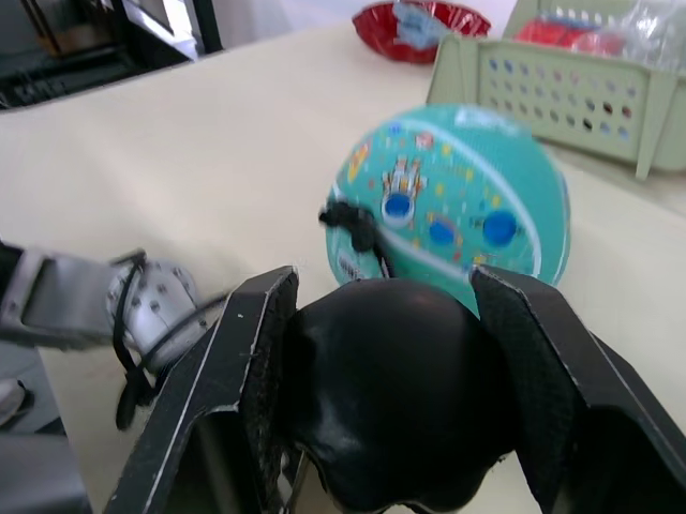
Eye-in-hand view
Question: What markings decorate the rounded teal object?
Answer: It has small colorful cartoon-like pictures, blue spots and pale curved lines.

Question: distance between the point @ (x=391, y=395) and the spot at pixel (x=553, y=102)? (Unit: millimetres) Roughly is fine. Say it as you would aloud.
Answer: five hundred twenty millimetres

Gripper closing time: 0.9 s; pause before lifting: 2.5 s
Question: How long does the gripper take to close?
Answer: 0.9 s

Question: From the camera's point of view, is the spot at pixel (x=280, y=356) more than 160 millimetres away? Yes or no?
Answer: no

Question: The point @ (x=391, y=395) is how far from the camera? (Unit: millimetres) Roughly is fine. Say it as you would aloud.
Answer: sixty-nine millimetres

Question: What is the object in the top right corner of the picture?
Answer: It is a pale green plastic basket with holes in its sides.

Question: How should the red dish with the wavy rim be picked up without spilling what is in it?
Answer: Hold it by opposite sides of the rim and keep it level while lifting.

